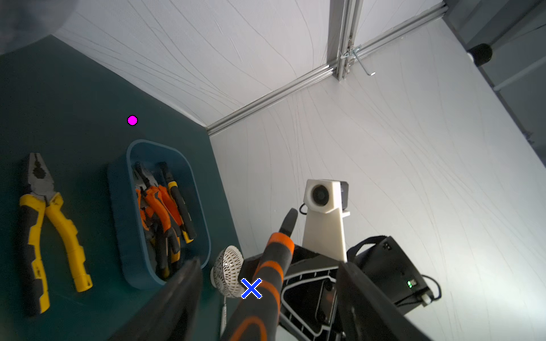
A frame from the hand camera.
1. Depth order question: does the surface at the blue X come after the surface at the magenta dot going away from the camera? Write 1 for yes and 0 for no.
0
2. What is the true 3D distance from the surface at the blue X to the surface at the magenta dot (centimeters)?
48.0
